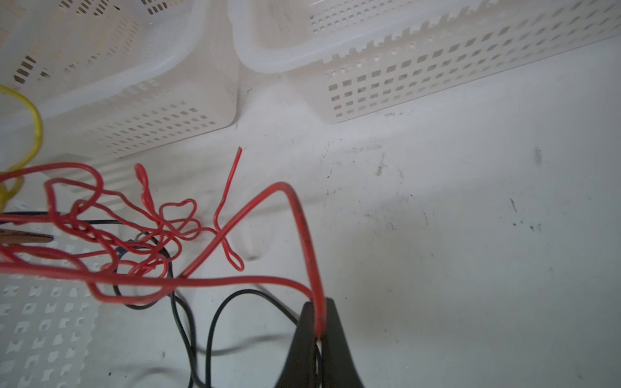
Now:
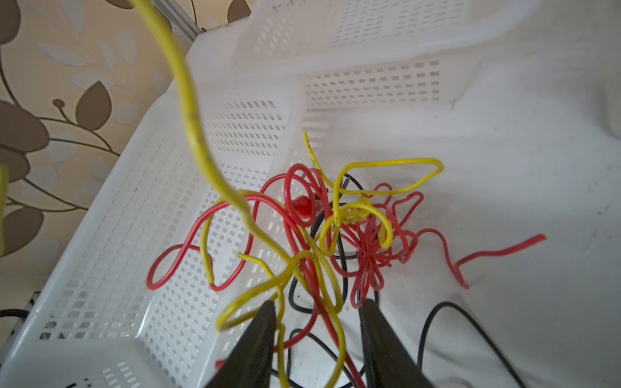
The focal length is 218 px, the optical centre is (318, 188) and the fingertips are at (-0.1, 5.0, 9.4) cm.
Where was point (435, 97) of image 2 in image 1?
[210, 122]
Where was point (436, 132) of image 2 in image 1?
[226, 149]
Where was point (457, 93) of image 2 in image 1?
[232, 115]
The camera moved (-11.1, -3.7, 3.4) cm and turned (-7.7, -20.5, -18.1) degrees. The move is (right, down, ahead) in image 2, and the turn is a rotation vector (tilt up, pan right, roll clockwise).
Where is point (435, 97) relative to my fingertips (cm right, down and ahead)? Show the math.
Same point in image 1: (210, 122)
Lens distortion: small
Without the rotation = (210, 122) rotated by (7.7, 20.5, 18.1) degrees = (320, 78)
Shift in x = 320 - 435 = -115 px
Pixels from centre = 320 - 318 = 2 px
Depth = (focal length * move right - pixels from centre * move ahead) / shift = (218 * (-11.1) - 2 * 3.4) / (-115) = (-2419.8 - 6.8) / (-115) = -2426.6 / (-115) = 21.1 cm
Right of the camera ~ 11.3 cm
Down from the camera ~ -8.2 cm
Offset = (right, down, depth) - fingertips = (11.3, -8.2, 21.1) - (-0.1, 5.0, 9.4) = (11.4, -13.2, 11.7) cm
If I closed now, would that point be between the fingertips? no
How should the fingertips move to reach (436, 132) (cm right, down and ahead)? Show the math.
Same point in image 1: (226, 149)
Lens distortion: small
Without the rotation = (226, 149) rotated by (7.7, 20.5, 18.1) degrees = (326, 108)
Shift in x = 326 - 436 = -110 px
Pixels from centre = 326 - 318 = 8 px
Depth = (focal length * move right - pixels from centre * move ahead) / shift = (218 * (-11.1) - 8 * 3.4) / (-110) = (-2419.8 - 27.2) / (-110) = -2447 / (-110) = 22.2 cm
Right of the camera ~ 12.0 cm
Down from the camera ~ -5.4 cm
Offset = (right, down, depth) - fingertips = (12.0, -5.4, 22.2) - (-0.1, 5.0, 9.4) = (12.1, -10.4, 12.8) cm
If I closed now, would that point be between the fingertips? no
